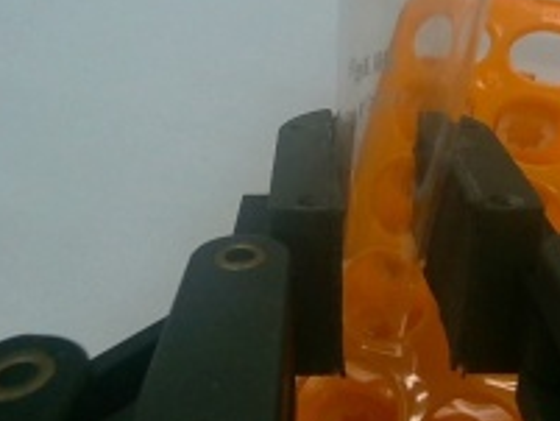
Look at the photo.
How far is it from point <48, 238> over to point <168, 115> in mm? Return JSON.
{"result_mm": 54}
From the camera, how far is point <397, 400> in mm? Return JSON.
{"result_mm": 96}
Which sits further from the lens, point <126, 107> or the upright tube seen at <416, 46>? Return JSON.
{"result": "point <126, 107>"}
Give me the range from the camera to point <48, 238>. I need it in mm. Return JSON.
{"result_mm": 190}
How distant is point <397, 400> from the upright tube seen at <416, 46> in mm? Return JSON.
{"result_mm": 58}
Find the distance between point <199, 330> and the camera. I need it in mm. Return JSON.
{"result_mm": 63}
